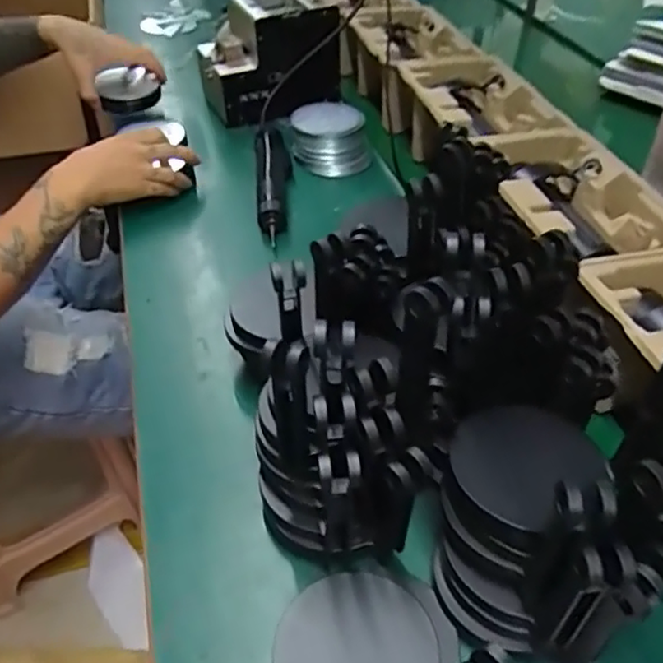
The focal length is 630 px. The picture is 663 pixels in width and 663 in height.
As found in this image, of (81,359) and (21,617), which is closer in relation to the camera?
(81,359)

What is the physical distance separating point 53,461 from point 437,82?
3.171 feet

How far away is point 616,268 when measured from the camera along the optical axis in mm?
527

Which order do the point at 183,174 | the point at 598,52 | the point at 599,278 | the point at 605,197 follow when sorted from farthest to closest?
the point at 598,52 → the point at 183,174 → the point at 605,197 → the point at 599,278

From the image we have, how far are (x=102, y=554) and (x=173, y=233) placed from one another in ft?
2.341

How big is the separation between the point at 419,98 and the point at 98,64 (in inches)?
18.61

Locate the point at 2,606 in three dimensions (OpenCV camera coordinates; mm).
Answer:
(-576, 482, 1109)

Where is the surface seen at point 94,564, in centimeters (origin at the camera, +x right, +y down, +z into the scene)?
(-44.0, 43.2, 117.2)

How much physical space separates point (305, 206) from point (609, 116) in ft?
2.127

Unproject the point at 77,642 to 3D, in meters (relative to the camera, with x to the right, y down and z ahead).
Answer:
(-0.457, 0.561, 1.139)

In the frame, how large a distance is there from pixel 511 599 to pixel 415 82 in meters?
0.644

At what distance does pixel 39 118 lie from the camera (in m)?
1.008

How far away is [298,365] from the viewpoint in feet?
1.177

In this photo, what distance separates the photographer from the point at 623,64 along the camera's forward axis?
3.352 ft

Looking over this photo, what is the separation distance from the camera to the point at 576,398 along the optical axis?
43.9 cm

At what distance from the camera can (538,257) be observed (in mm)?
413

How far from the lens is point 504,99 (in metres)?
0.797

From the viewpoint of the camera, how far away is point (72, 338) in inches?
32.15

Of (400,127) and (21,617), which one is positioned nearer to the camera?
(400,127)

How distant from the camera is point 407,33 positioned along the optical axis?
0.970 metres

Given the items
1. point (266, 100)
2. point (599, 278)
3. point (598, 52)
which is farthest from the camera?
point (598, 52)

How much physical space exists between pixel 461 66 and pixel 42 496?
107.3 centimetres

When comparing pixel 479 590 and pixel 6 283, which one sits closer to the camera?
pixel 479 590
